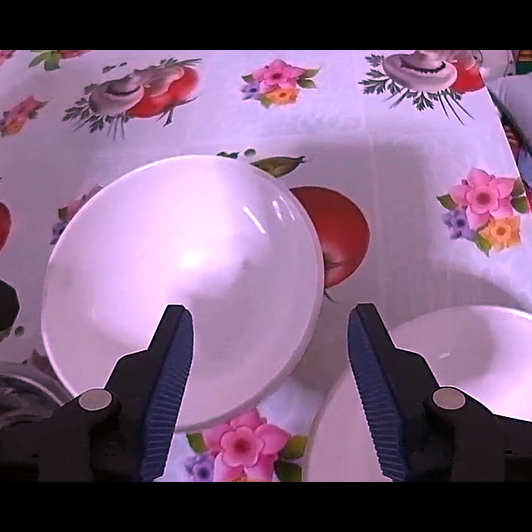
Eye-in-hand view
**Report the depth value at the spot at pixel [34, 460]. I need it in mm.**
68 millimetres

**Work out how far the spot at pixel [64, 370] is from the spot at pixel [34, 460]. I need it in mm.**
83 millimetres

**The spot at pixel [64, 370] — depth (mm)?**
145 millimetres

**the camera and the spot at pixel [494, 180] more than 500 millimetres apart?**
no

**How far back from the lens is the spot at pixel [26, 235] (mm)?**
271 millimetres

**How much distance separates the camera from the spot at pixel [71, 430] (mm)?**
72 millimetres

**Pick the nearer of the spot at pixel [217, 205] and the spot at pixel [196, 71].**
the spot at pixel [217, 205]

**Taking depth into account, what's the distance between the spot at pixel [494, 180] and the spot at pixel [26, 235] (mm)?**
305 millimetres

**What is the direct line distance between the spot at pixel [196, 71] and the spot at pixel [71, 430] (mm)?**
314 millimetres

